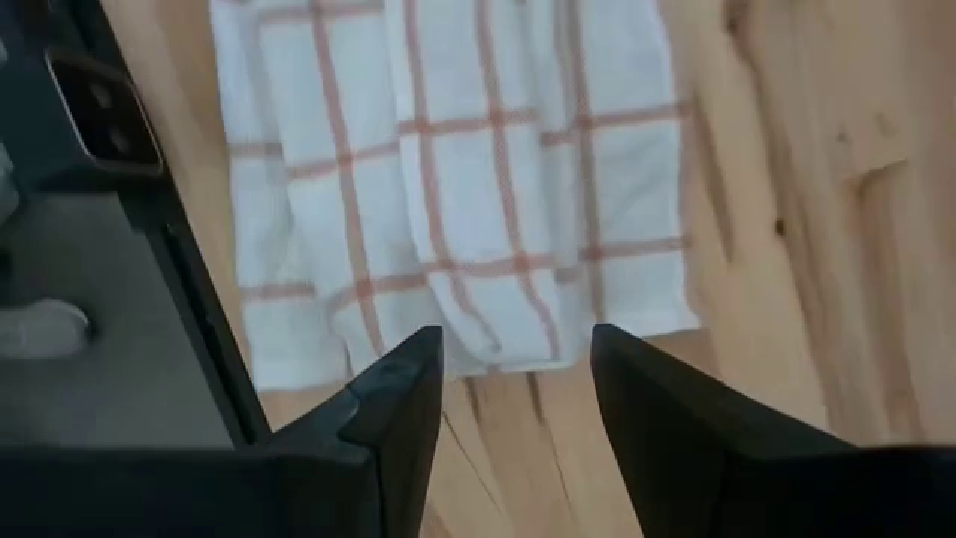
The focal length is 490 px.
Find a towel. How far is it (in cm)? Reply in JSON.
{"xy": [453, 129], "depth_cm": 20.8}
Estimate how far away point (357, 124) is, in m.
0.22
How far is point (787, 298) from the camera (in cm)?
25.2
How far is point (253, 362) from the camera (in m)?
0.22
